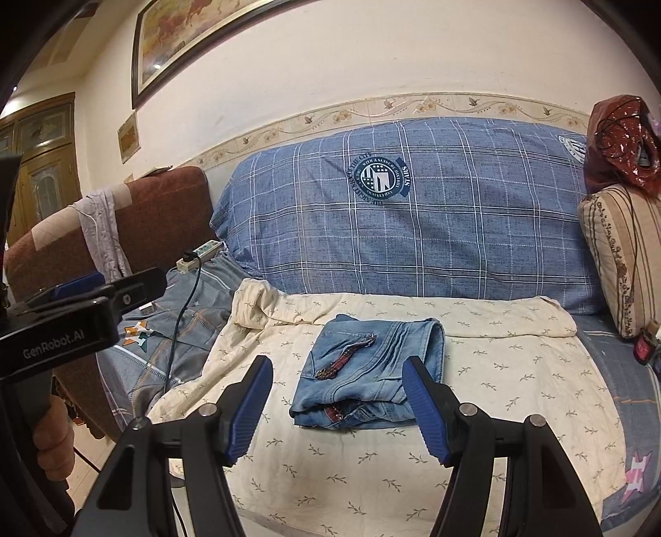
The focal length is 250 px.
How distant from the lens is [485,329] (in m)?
0.426

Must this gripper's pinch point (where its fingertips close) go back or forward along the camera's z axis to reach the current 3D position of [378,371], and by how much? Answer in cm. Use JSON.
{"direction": "forward", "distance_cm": 22.2}

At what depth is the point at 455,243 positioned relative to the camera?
52.2 centimetres

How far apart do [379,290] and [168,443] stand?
57.5 cm

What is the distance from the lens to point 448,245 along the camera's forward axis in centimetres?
53.1

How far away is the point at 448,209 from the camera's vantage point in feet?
1.707

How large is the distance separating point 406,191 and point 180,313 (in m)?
0.607

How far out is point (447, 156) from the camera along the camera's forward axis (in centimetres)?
50.0

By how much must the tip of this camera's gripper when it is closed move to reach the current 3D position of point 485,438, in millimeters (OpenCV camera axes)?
(47, 10, -68)

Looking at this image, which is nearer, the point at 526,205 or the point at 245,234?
the point at 526,205

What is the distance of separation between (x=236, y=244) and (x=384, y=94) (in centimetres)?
69.5

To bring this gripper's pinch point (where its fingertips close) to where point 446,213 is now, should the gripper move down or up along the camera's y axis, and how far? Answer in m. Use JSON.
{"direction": "up", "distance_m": 0.212}

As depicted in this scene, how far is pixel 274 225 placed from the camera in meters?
0.683

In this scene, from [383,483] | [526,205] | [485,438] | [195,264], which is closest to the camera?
[485,438]

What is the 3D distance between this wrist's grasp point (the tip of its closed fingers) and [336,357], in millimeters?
274

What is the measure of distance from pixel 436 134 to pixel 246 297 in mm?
613

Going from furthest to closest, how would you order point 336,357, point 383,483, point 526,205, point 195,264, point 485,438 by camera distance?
point 195,264, point 526,205, point 336,357, point 383,483, point 485,438

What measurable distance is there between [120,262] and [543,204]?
1.225 meters

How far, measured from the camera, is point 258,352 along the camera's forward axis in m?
0.527

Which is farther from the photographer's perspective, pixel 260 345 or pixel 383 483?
pixel 260 345

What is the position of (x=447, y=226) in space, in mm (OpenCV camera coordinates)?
(253, -146, 523)

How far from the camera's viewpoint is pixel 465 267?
1.722 feet

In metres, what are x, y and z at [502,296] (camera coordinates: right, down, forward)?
(0.386, 0.012, 0.500)

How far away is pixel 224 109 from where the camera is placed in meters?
0.818

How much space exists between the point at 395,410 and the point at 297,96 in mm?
998

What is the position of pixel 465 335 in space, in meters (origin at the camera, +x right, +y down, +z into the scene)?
(0.246, 0.084, 0.434)

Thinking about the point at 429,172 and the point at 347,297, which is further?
the point at 347,297
